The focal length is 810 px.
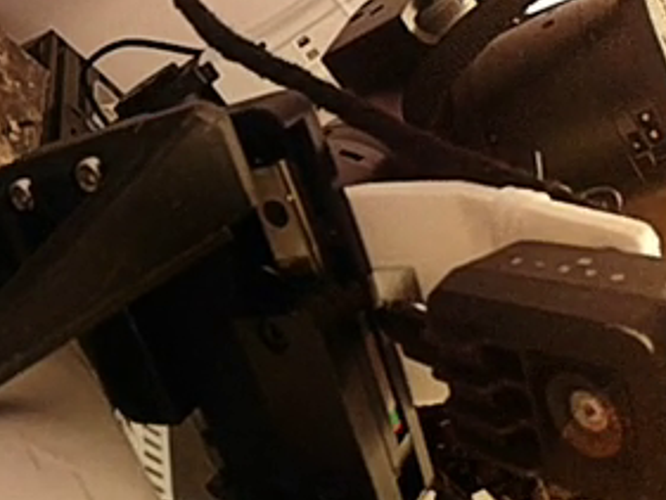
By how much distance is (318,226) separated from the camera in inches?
6.50

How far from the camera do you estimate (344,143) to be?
0.21m

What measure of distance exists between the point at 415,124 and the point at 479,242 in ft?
0.27

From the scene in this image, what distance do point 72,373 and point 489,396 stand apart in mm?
74

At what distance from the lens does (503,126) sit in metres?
0.20

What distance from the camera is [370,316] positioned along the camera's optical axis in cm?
16.9

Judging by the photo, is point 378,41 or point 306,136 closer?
point 306,136

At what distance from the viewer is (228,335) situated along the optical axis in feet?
0.56

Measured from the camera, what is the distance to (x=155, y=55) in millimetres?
776

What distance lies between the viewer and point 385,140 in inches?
8.16

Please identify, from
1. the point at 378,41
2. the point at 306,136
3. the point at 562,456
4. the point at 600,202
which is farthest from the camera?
the point at 378,41

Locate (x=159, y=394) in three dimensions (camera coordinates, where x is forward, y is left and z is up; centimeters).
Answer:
(18.0, 3.9, -3.3)

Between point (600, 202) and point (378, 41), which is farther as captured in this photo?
point (378, 41)

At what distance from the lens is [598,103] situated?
189 mm

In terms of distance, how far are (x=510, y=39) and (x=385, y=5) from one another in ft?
0.26

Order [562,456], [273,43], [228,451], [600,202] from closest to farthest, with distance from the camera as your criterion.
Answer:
1. [562,456]
2. [228,451]
3. [600,202]
4. [273,43]

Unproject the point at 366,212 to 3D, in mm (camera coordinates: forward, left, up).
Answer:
(168, -7, 8)

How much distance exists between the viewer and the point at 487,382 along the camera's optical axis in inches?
5.20

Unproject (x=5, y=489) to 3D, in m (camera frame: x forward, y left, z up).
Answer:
(0.094, 0.041, -0.030)

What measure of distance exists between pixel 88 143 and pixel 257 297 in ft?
0.15

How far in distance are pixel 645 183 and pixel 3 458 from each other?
0.16 meters

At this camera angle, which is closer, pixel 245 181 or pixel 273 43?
pixel 245 181
